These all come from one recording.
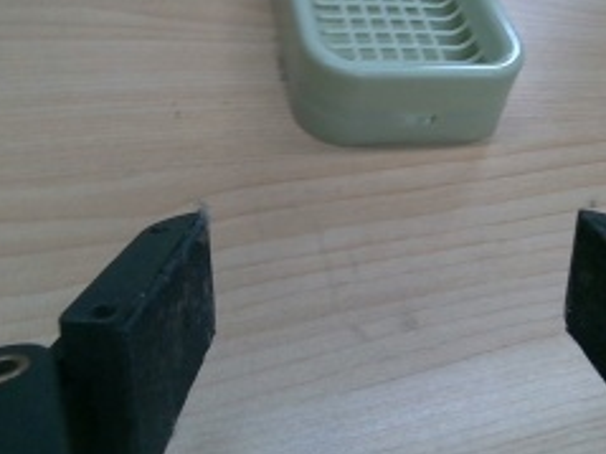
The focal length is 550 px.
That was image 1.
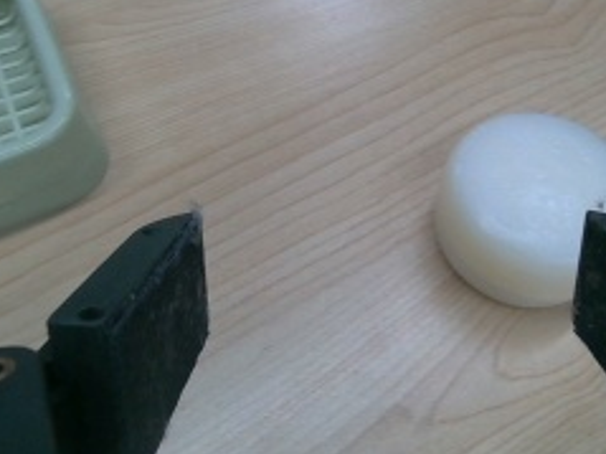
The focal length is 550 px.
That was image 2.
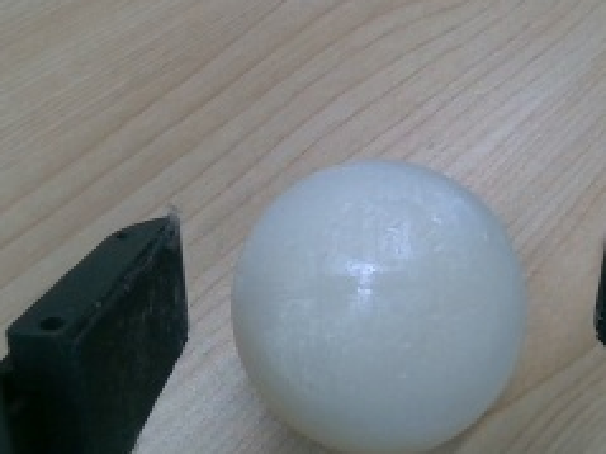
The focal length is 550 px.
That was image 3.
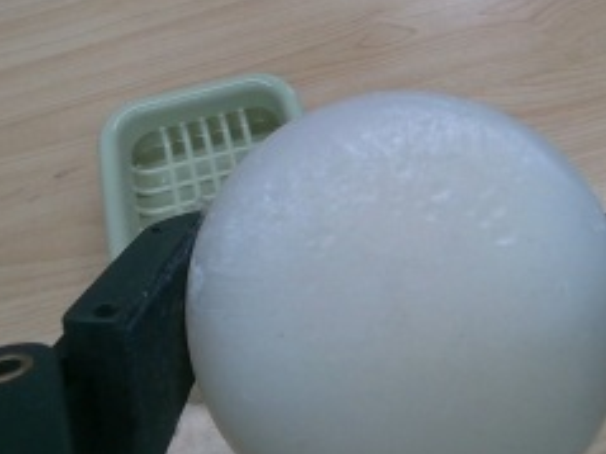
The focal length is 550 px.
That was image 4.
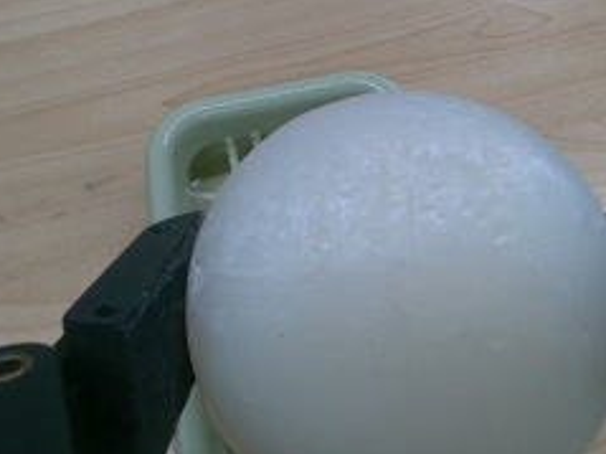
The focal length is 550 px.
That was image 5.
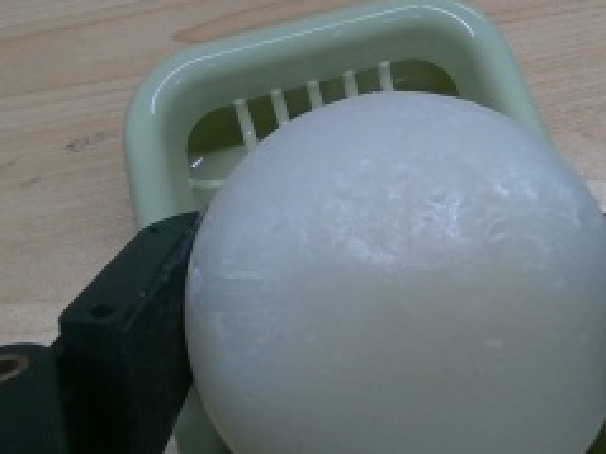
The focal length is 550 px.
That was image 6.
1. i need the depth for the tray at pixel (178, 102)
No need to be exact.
around 119 millimeters
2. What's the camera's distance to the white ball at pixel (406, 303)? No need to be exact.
around 68 millimeters
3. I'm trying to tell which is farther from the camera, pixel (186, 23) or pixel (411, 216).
pixel (186, 23)
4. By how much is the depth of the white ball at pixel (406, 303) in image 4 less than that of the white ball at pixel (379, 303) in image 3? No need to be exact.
42 millimeters
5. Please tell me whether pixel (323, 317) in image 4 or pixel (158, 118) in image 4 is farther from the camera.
pixel (158, 118) in image 4
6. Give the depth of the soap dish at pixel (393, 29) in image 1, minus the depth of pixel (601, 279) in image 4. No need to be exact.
148 millimeters
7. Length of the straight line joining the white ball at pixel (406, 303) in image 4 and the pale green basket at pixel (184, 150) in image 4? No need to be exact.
around 186 millimeters
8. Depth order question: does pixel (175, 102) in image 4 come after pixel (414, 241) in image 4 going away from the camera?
yes
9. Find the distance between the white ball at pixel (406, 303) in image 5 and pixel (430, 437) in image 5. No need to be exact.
around 17 millimeters
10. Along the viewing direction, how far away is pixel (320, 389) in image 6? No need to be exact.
around 69 millimeters
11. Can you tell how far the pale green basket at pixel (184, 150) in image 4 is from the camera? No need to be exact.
around 239 millimeters
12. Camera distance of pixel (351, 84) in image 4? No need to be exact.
around 270 millimeters
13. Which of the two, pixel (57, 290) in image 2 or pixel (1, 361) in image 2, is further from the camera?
pixel (57, 290) in image 2
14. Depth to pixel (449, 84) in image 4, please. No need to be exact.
around 267 millimeters
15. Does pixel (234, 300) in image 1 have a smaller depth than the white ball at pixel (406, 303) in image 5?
no
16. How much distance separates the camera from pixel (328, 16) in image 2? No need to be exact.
around 269 millimeters
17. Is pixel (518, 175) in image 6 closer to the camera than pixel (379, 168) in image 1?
yes
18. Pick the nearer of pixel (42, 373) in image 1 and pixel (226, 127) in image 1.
pixel (42, 373) in image 1
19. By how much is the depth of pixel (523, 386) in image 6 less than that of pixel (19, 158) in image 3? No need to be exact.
104 millimeters
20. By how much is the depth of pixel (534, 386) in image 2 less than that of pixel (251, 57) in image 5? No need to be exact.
40 millimeters
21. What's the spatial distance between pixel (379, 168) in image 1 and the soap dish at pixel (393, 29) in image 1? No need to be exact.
around 64 millimeters
